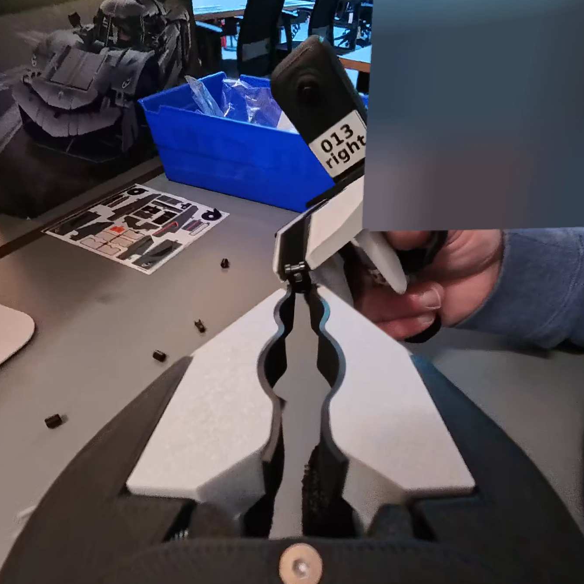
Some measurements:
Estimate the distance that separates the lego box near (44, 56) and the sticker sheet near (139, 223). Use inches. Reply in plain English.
Somewhere around 7.5 in.

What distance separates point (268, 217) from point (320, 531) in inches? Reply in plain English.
I get 14.6 in.

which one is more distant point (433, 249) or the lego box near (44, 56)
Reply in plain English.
The lego box near (44, 56) is farther.

